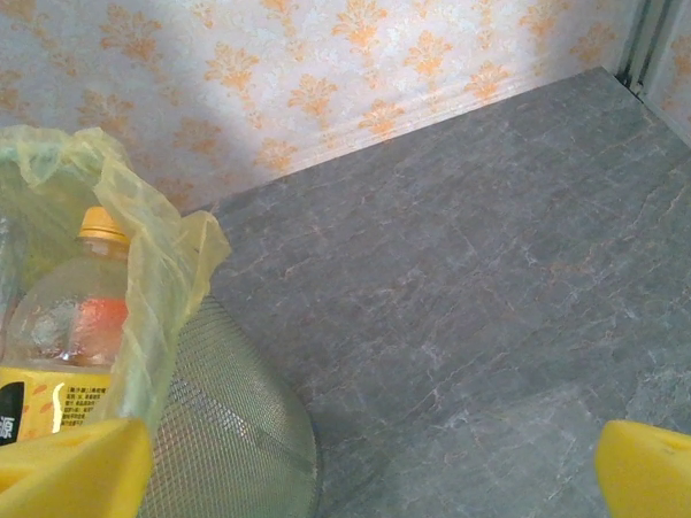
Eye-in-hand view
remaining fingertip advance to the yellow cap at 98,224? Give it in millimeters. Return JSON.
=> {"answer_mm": 143}
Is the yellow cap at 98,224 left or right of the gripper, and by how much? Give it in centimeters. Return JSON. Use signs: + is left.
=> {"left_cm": 13.8}
